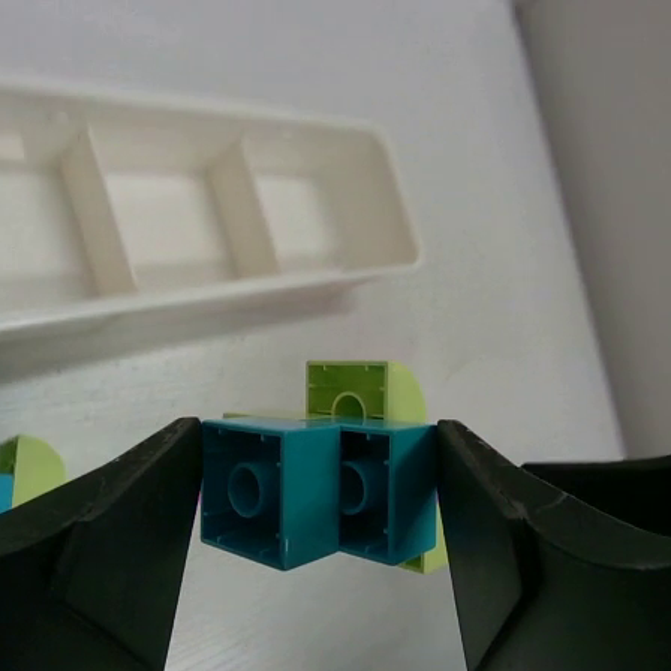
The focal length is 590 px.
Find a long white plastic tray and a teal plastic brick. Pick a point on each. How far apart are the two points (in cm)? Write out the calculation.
Long white plastic tray: pixel (36, 210), depth: about 27.2 cm
Teal plastic brick: pixel (268, 495), depth: about 14.0 cm
Offset in the image plane: about 16.5 cm
Depth offset = 27.2 - 14.0 = 13.2 cm
Distance = sqrt(offset in the image plane^2 + depth offset^2) = sqrt(16.5^2 + 13.2^2) = 21.1 cm
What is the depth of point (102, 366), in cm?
28.2
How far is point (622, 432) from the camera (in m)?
0.70
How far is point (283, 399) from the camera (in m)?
0.35
